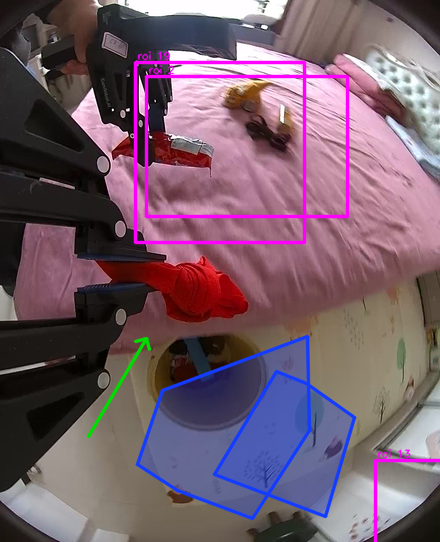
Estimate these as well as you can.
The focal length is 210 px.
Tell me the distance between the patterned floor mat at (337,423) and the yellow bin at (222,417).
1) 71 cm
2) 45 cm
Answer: 1
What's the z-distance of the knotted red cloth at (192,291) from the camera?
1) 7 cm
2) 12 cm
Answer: 2
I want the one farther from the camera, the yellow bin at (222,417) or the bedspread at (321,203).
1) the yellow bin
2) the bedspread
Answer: 1
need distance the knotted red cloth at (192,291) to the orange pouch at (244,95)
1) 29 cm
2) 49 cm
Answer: 2
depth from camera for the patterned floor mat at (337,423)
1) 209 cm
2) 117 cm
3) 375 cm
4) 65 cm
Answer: 4
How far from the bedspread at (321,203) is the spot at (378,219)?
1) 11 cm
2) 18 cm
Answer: 2
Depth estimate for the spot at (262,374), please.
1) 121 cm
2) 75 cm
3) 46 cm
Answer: 3
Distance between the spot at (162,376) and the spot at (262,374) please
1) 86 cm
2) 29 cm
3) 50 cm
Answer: 2
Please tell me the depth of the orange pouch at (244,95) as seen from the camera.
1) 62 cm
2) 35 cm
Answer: 2
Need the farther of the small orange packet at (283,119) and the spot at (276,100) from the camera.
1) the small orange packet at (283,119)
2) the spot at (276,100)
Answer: 2
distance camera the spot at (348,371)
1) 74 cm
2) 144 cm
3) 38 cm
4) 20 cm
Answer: 1
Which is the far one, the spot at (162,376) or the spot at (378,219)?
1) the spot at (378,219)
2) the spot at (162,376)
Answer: 2
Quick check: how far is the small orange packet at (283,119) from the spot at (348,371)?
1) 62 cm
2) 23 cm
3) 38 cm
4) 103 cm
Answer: 4
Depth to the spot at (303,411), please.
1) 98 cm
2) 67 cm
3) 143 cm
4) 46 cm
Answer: 2
